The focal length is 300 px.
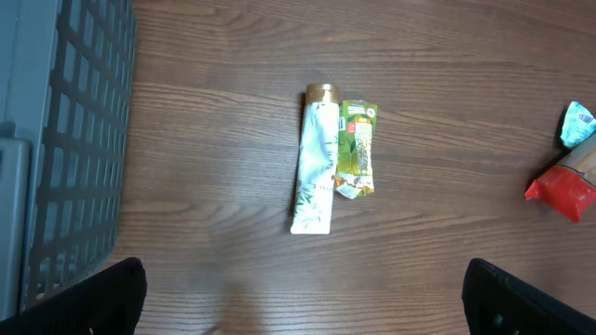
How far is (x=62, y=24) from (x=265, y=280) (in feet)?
1.189

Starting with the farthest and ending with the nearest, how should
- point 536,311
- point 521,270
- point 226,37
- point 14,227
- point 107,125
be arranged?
point 521,270 → point 226,37 → point 107,125 → point 14,227 → point 536,311

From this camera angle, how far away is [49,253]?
194 millimetres

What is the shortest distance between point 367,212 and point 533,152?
0.343 meters

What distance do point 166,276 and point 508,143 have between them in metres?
0.599

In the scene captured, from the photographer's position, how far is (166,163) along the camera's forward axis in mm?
412

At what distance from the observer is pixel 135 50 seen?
1.302 feet

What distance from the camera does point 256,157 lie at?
0.439 m

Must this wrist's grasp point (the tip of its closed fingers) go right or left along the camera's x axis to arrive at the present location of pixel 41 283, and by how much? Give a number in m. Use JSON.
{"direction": "left", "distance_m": 0.162}

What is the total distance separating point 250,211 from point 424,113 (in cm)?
32.4

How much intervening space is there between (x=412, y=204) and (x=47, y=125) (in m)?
0.461

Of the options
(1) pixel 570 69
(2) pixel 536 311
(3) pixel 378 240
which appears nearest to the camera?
(2) pixel 536 311

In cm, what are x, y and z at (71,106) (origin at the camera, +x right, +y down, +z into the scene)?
(-16.0, -4.4, 21.0)

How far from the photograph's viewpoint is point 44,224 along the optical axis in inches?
7.23

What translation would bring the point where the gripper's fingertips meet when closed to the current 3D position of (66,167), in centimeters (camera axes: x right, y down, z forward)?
(-16.2, -3.5, 11.4)

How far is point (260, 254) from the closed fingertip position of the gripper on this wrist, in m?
0.352

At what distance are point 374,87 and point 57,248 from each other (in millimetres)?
443

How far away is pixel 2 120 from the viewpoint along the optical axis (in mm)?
146

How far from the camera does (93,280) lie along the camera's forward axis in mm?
76

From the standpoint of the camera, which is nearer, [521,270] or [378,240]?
[378,240]

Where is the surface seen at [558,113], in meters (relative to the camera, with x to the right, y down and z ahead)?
(0.488, -0.103, 0.564)

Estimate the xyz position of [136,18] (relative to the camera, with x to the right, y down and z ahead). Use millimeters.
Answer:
(-227, -209, 416)

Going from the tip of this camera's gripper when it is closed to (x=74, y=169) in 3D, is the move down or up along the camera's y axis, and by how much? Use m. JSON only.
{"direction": "up", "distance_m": 0.033}

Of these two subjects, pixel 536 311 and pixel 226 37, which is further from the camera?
pixel 226 37

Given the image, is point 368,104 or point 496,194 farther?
point 496,194

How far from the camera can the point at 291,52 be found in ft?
1.512

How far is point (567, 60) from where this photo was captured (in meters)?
0.577
